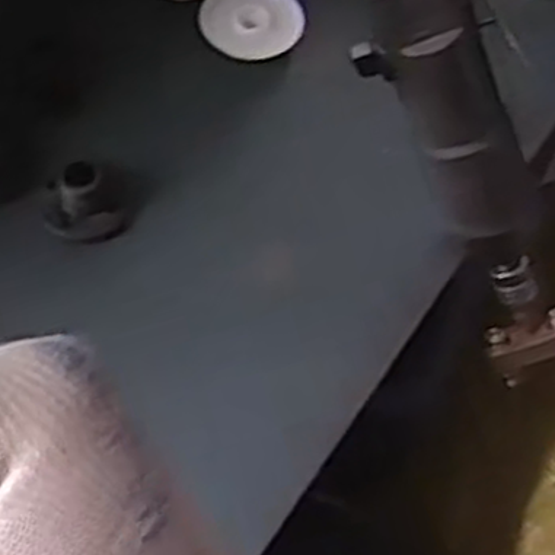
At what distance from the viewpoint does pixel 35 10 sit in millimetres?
536

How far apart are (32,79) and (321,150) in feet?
0.469

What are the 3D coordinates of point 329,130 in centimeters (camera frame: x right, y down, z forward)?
(2.4, -6.8, 51.0)

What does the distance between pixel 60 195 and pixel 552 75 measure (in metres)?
0.277

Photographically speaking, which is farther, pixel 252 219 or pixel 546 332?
pixel 546 332

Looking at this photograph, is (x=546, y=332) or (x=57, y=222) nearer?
(x=57, y=222)

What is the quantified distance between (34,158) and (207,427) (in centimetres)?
14.5

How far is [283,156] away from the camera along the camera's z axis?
0.506m

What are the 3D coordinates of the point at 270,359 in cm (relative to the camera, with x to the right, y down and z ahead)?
(-0.3, 3.5, 48.3)

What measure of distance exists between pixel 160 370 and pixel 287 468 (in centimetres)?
6.8

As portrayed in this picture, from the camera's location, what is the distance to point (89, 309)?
48.0cm

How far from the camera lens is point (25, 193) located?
489mm

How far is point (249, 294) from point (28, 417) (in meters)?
0.294

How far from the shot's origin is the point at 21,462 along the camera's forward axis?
0.194m

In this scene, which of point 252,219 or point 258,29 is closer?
point 252,219

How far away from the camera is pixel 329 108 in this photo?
520mm

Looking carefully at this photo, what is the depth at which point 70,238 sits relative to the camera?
1.599 ft

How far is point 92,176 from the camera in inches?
18.82

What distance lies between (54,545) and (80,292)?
0.975 ft

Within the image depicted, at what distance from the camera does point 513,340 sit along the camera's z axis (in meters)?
0.547

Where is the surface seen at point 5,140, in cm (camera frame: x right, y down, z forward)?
(-12.4, -6.2, 49.5)
